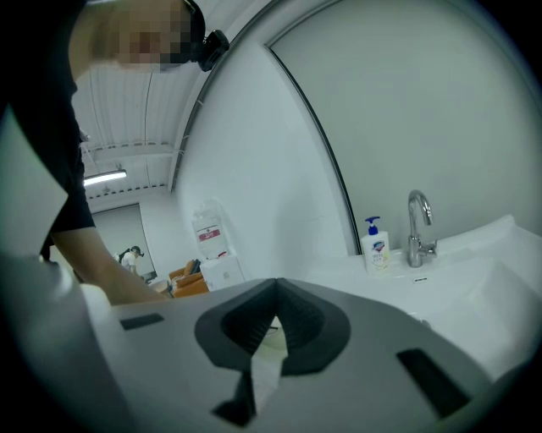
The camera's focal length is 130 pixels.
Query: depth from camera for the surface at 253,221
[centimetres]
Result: 88.1 centimetres
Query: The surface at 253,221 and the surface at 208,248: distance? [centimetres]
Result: 57.1 centimetres
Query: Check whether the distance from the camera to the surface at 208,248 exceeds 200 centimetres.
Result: no
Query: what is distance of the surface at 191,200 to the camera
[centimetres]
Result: 191.5 centimetres
